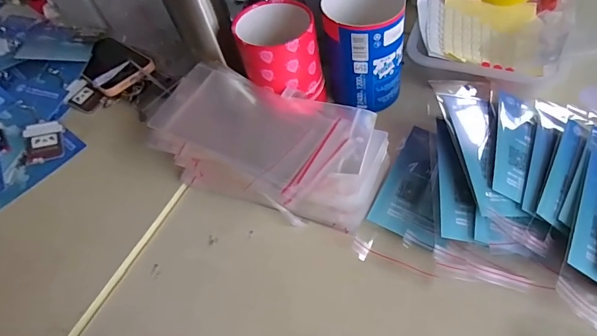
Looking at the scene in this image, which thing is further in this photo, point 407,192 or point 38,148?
point 38,148

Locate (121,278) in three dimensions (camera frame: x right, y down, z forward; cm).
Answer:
(-16.8, 10.6, 42.5)

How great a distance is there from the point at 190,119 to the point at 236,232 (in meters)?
0.13

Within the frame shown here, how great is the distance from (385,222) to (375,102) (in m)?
0.16

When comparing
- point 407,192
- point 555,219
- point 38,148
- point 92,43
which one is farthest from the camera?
point 92,43

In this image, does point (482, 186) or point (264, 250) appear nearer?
point (482, 186)

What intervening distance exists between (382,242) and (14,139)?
17.48 inches

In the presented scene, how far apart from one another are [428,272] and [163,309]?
0.25 meters

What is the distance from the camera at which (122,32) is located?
0.60m

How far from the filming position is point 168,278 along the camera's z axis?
1.362ft

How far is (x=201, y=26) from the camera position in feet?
1.54

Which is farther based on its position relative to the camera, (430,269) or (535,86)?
(535,86)

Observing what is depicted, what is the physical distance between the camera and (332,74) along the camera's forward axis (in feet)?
1.59

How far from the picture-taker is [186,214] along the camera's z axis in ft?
1.48

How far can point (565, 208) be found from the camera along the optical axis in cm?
34.1

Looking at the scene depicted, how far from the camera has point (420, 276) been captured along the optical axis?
0.37m

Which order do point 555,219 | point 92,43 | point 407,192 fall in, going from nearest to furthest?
point 555,219
point 407,192
point 92,43

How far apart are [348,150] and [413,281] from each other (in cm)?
13.9

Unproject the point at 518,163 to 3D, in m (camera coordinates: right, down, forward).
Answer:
(0.217, -0.004, 0.370)

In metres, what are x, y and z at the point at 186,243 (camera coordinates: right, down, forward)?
(-0.110, 0.076, 0.433)

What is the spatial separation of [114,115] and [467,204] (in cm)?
44.9

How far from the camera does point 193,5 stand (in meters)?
0.45

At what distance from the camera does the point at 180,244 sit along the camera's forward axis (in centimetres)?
43.4
